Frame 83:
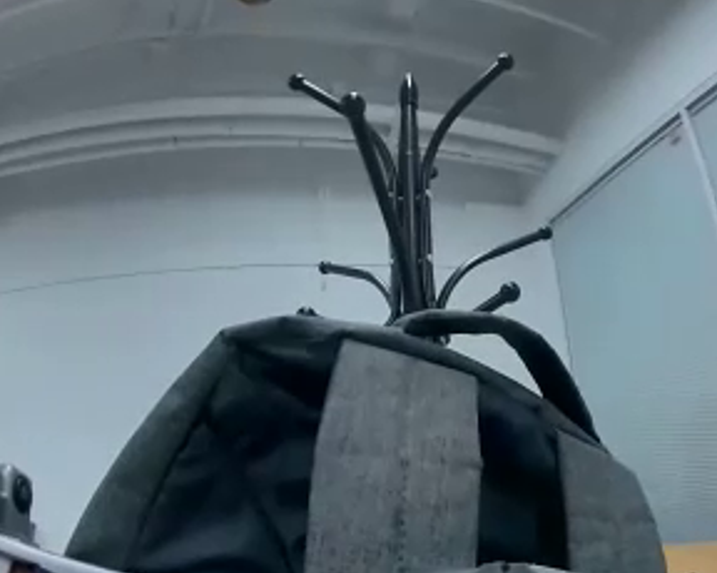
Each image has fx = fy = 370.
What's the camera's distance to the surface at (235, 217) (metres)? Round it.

2.2 metres

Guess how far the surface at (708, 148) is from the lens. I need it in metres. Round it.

1.0 metres

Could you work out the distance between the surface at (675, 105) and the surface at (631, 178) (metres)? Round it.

0.4 metres

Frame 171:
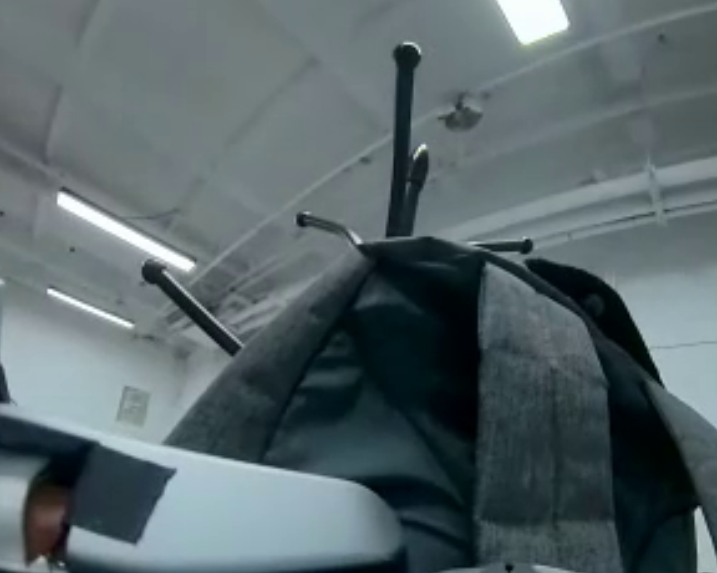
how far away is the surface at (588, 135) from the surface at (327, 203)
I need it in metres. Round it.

2.0 metres

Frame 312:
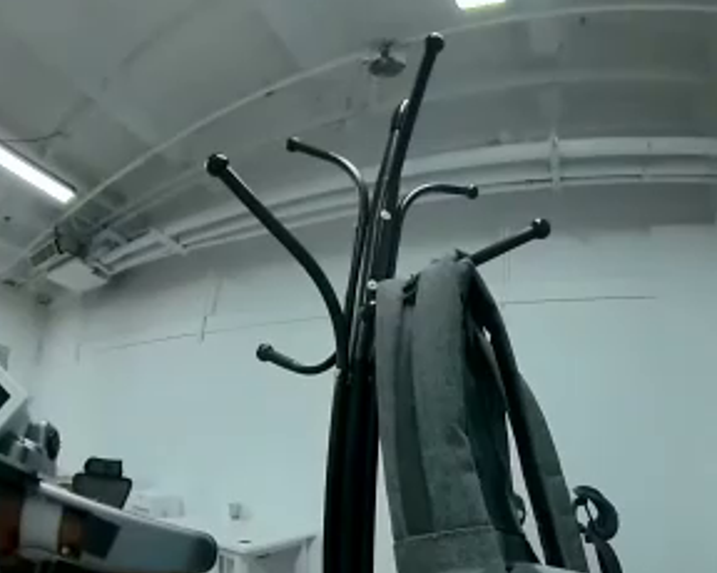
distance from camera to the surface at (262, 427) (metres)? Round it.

2.4 metres

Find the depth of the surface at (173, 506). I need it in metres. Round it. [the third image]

2.5 metres

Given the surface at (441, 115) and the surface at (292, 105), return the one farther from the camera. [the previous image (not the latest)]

The surface at (292, 105)

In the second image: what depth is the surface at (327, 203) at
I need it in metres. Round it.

3.2 metres

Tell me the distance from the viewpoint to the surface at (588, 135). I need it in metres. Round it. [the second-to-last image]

1.9 metres

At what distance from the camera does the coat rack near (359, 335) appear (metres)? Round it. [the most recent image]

0.4 metres

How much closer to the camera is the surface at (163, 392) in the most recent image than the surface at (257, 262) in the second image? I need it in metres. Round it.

0.9 metres

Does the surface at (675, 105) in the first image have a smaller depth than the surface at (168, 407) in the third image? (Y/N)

Y

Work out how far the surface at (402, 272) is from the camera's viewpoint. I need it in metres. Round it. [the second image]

0.2 metres

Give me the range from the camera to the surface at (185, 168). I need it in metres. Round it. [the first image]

2.3 metres

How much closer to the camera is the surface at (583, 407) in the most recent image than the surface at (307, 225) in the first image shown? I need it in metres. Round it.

0.7 metres

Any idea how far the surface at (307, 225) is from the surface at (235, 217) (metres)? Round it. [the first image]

0.4 metres

